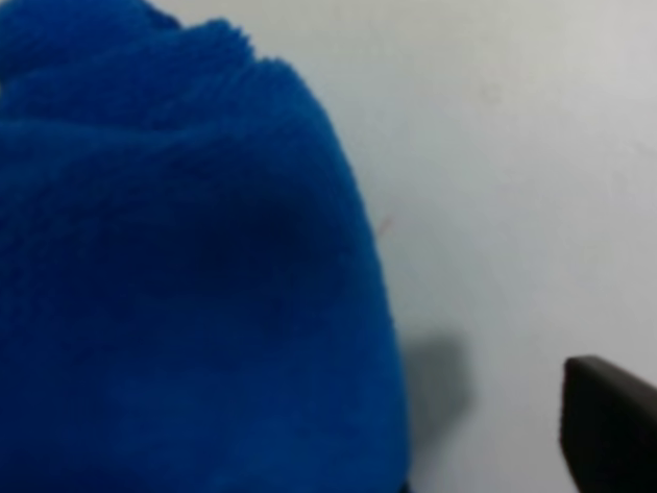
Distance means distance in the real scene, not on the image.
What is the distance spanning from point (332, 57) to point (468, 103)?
2.9 centimetres

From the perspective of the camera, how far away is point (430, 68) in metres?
0.127

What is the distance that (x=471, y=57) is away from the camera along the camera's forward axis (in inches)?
4.99

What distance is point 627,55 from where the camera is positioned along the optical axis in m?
0.129

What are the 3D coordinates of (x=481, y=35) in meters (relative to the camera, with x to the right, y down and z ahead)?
(0.030, -0.042, 0.126)

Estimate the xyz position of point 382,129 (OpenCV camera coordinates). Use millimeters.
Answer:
(11, -24, 128)

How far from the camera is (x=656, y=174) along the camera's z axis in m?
0.133

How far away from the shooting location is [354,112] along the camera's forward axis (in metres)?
0.127

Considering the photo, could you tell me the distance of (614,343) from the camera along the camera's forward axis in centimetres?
13.8

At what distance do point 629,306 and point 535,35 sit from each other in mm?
60

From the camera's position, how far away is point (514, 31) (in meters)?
0.127

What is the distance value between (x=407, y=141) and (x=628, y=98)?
0.150 ft

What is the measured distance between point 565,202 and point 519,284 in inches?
0.76

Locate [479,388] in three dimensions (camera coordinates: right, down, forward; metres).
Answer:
(0.033, 0.031, 0.138)

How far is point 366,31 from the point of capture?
0.125m

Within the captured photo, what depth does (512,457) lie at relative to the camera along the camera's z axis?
14.1 centimetres

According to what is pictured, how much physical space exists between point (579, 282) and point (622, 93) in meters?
0.040

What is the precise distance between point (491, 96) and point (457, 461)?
7.8cm
